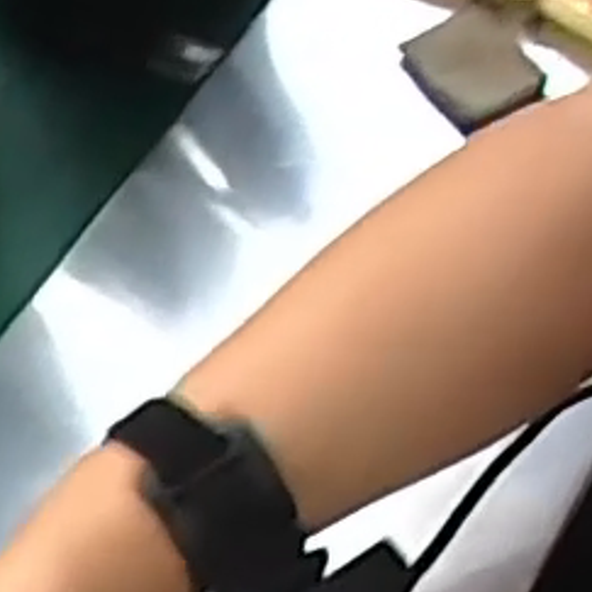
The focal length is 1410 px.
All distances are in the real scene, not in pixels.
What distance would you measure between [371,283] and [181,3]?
1.587ft

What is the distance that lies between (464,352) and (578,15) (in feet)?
0.955

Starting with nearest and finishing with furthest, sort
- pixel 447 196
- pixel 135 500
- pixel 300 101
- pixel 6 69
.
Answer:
pixel 135 500, pixel 447 196, pixel 6 69, pixel 300 101

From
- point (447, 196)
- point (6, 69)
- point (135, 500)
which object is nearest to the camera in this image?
point (135, 500)

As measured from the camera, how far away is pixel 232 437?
38.7 cm

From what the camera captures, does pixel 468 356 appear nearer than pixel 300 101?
Yes

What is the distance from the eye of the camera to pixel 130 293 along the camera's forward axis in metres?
0.956

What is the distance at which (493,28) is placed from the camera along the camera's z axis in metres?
0.669

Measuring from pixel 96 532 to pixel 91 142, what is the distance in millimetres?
370

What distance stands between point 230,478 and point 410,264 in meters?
0.082

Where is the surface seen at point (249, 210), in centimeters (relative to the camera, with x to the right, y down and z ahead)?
(-2.9, -5.4, 89.0)

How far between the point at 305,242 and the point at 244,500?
1.718 feet

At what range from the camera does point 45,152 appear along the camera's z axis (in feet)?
2.312

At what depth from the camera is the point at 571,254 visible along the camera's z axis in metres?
0.415

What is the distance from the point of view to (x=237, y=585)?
0.389 metres

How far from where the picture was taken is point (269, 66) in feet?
2.598

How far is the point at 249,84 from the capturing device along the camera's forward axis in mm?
803

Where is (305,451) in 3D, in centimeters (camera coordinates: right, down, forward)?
(0.3, 4.6, 41.3)

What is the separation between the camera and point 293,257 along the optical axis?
914 mm

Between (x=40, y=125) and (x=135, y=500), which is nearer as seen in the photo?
(x=135, y=500)

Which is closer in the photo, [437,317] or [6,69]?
[437,317]

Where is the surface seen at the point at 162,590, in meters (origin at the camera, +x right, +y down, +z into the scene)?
(-0.037, 0.081, 0.389)

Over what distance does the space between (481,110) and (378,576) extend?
0.953ft
